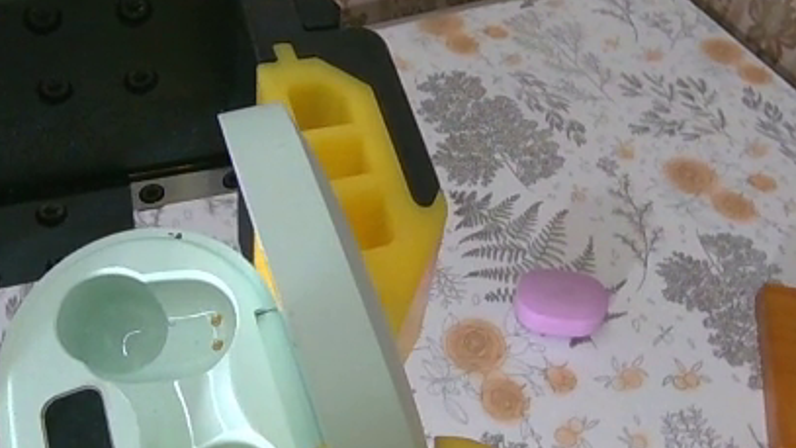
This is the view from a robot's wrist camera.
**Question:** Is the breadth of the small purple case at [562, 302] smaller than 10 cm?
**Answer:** yes

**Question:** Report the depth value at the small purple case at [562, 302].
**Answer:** 19.2 in

